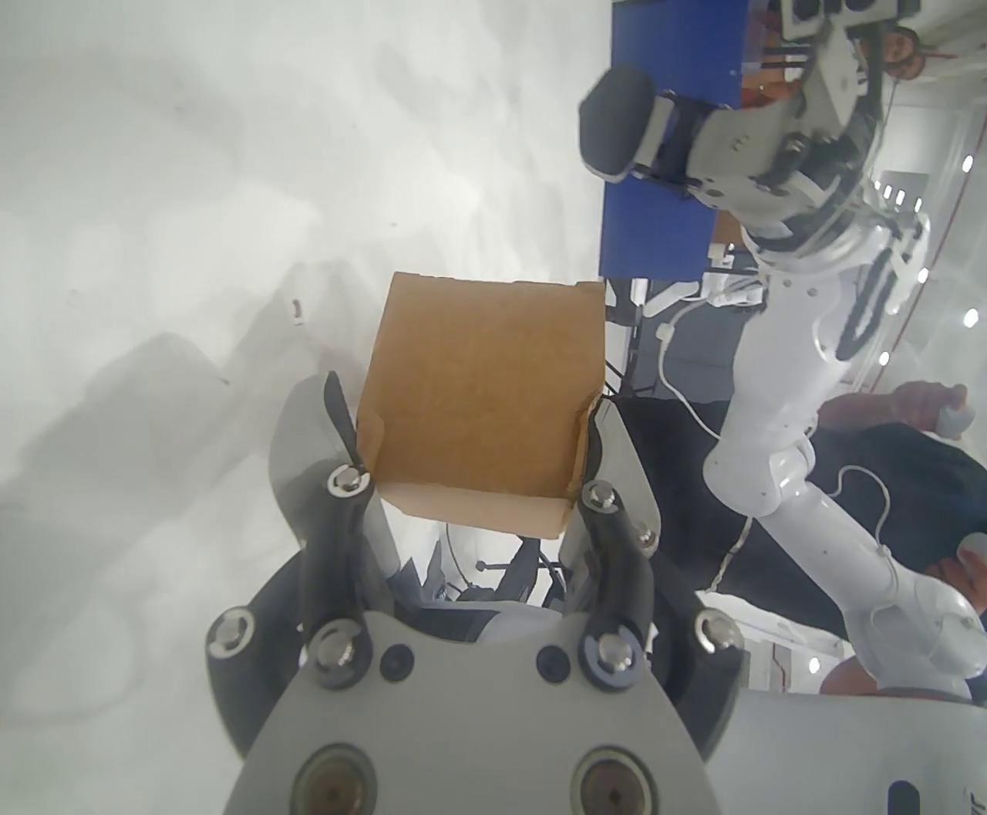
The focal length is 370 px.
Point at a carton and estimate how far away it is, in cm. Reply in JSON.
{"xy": [482, 393], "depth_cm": 12.3}
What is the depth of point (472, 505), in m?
0.123
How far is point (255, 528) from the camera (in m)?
0.169
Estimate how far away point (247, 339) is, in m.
0.149
